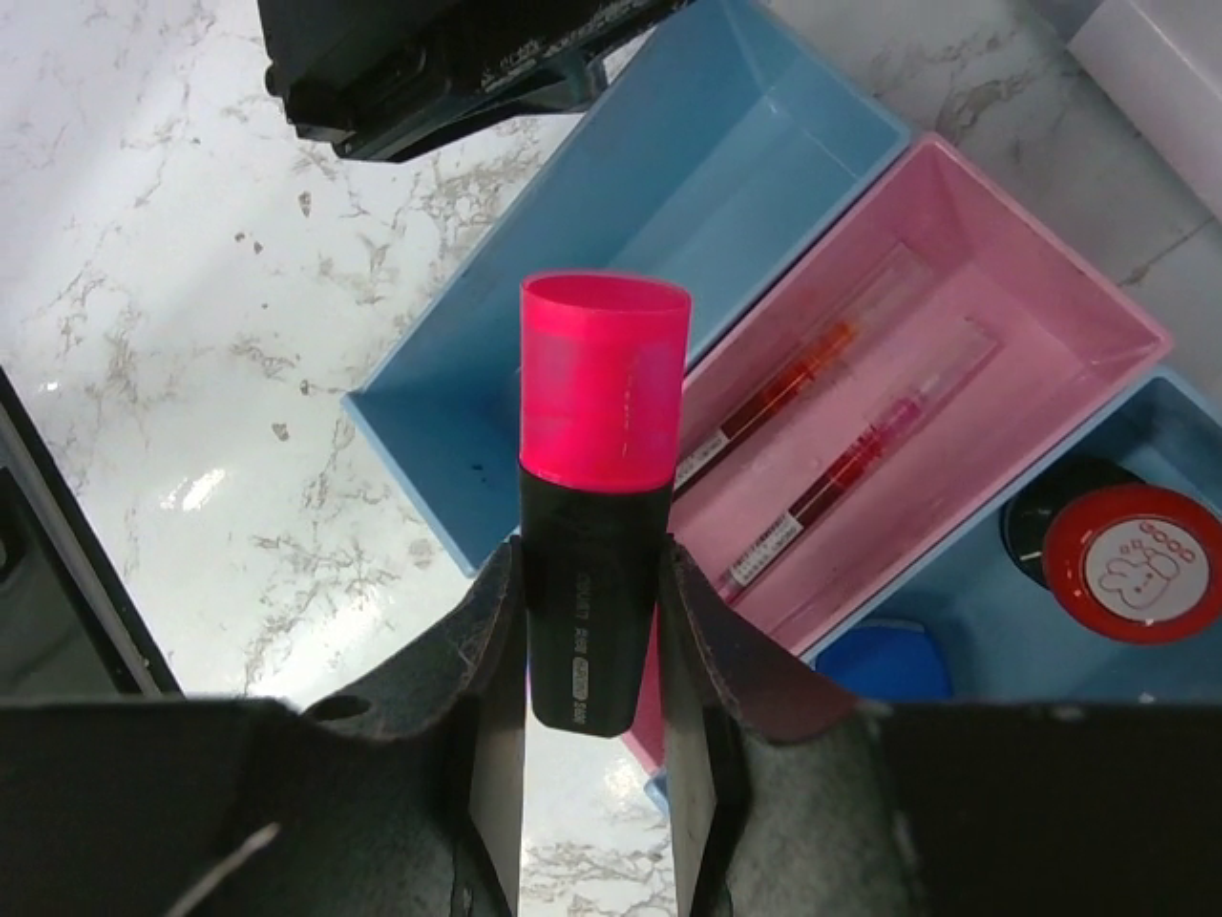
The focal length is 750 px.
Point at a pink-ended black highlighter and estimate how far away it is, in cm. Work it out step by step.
Pixel: (602, 497)
Edge pixels: (521, 502), (670, 508)
Size in pixels = √((670 - 521)² + (508 - 502)²) = 149 px
Physical size ≈ 2.6 cm
Distance = focal length × physical size / size in pixels = 750 × 2.6 / 149 = 13.1 cm
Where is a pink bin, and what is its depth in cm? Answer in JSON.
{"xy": [1070, 306], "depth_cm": 19.8}
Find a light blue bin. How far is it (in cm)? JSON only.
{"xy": [726, 193], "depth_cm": 26.3}
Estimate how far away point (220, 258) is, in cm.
35.5
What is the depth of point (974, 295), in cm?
23.9
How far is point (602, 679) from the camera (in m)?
0.14
